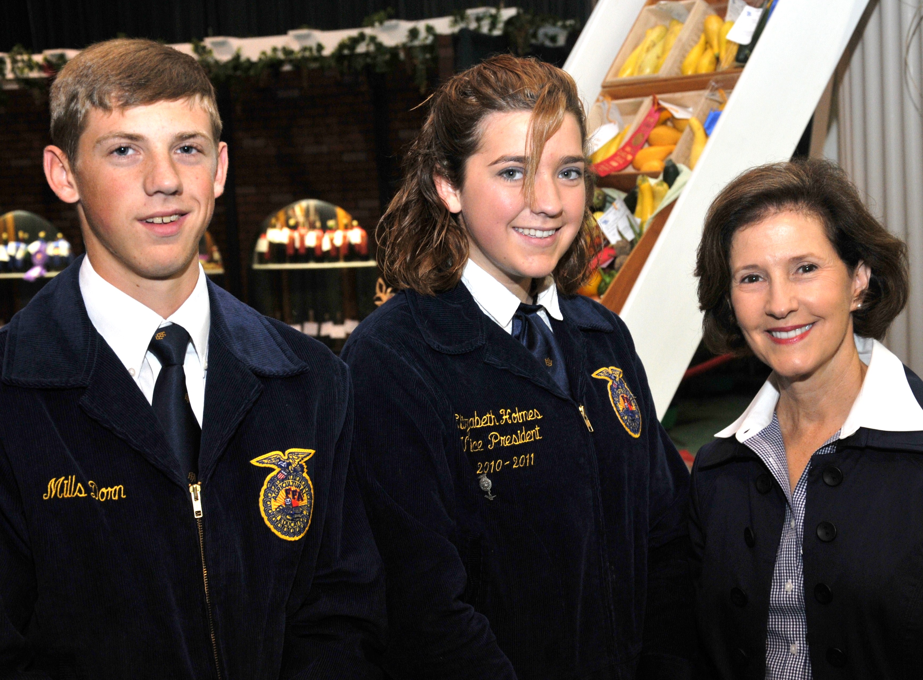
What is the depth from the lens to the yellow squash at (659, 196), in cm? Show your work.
Edge pixels: (668, 186), (653, 212)
Physical span across the view ~ 10.9 cm
Span in the image = sqrt((668 - 653)**2 + (212 - 186)**2) = 30 px
Focal length ~ 820 px
Distance from the camera = focal length * physical span / span in the image = 820 * 10.9 / 30 = 297.9 cm
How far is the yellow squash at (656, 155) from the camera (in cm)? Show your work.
Edge pixels: (632, 163), (676, 144)
Physical span across the view ~ 18.8 cm
Span in the image = sqrt((676 - 632)**2 + (163 - 144)**2) = 48 px
Distance from the camera = focal length * physical span / span in the image = 820 * 18.8 / 48 = 321.2 cm
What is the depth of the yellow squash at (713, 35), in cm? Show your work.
Edge pixels: (716, 14), (718, 57)
Physical span across the view ~ 17.9 cm
Span in the image = sqrt((718 - 716)**2 + (57 - 14)**2) = 43 px
Distance from the camera = focal length * physical span / span in the image = 820 * 17.9 / 43 = 341.3 cm
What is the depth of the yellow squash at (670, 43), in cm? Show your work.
Edge pixels: (680, 22), (661, 63)
Physical span across the view ~ 19.7 cm
Span in the image = sqrt((680 - 661)**2 + (63 - 22)**2) = 45 px
Distance from the camera = focal length * physical span / span in the image = 820 * 19.7 / 45 = 359.0 cm
